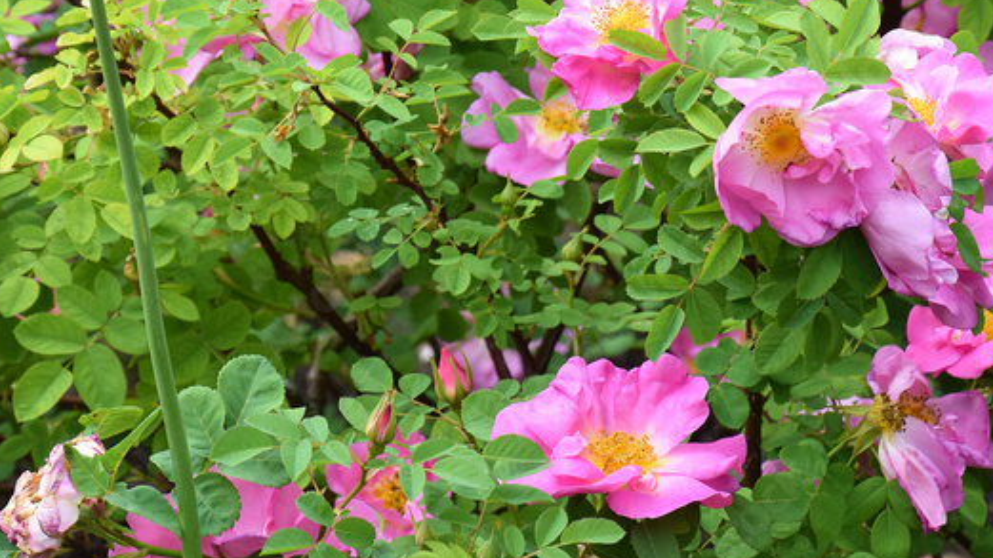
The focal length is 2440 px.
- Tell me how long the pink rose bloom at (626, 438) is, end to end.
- About 3.6 in.
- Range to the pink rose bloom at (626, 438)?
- The camera is 35.7 in from the pink rose bloom at (626, 438).
